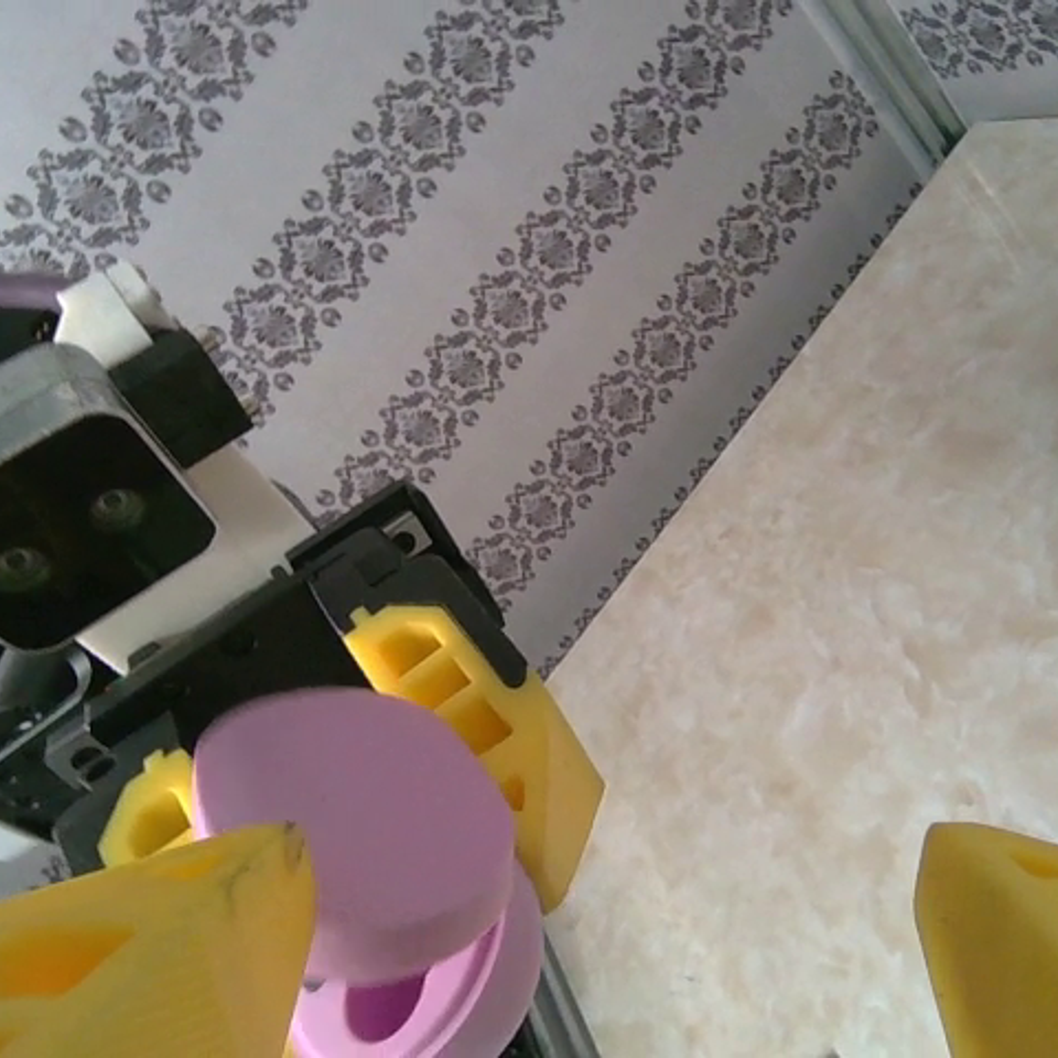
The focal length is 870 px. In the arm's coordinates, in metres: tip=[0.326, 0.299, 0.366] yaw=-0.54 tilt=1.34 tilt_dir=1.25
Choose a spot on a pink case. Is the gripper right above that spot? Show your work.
Pink case: pixel (358, 827)
Going straight down, the gripper lands: right of the image
Gap right in the image ≈ -0.045 m
Gap up in the image ≈ 0.019 m
Image right, in the arm's axes = (cos(yaw), sin(yaw)) = (cos(-0.54), sin(-0.54)) = (0.858, -0.514)
Image up, in the arm's axes = (-sin(yaw), cos(yaw)) = (0.514, 0.858)
Move = gap right · image right + gap up · image up = -0.045 · (0.858, -0.514) + 0.019 · (0.514, 0.858) = (-0.029, 0.039) m
Goal = tip + move = (0.326, 0.299) + (-0.029, 0.039) = (0.297, 0.338) m
Distance to move = √((-0.029)² + 0.039²) = 0.049 m
Lined up (within 0.02 m)? 0.049 ≥ 0.02, so no
